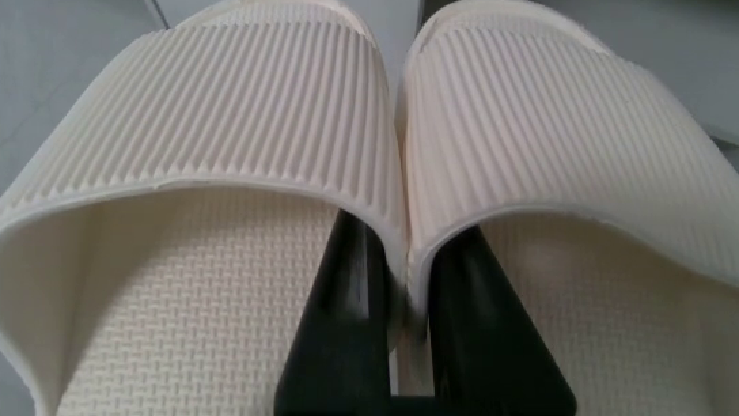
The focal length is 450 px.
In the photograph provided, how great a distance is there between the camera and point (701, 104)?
1.234ft

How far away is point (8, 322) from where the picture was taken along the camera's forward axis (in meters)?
0.11

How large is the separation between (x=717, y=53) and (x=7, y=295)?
1.686 ft

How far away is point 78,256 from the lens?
0.407 ft

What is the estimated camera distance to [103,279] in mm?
125

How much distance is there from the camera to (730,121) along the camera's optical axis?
0.37m

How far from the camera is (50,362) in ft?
0.39

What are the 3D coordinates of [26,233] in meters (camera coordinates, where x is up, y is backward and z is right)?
(-0.006, -0.103, -0.081)

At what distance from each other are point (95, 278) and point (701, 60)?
1.573 feet

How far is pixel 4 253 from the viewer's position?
0.334 ft

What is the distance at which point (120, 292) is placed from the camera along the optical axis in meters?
0.12

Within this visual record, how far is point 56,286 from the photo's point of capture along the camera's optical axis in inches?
4.68

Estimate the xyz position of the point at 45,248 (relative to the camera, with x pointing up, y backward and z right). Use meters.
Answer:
(-0.010, -0.112, -0.083)

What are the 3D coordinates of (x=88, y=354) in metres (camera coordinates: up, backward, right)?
(-0.040, -0.119, -0.076)
